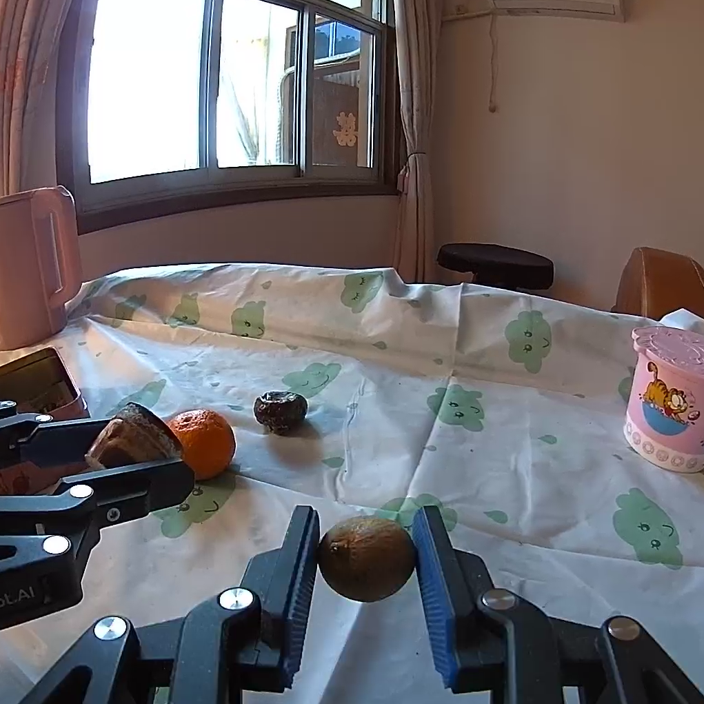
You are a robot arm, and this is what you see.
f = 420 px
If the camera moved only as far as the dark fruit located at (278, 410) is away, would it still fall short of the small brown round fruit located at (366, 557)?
No.
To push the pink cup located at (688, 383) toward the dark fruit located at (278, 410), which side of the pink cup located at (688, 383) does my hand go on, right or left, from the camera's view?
Right.
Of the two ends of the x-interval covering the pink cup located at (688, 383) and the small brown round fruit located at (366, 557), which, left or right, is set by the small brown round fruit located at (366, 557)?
Left.
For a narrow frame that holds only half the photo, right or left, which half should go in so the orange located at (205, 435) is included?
Left.
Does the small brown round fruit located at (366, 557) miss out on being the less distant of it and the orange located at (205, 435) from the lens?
No.
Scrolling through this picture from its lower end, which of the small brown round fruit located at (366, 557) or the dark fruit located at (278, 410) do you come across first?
The small brown round fruit.
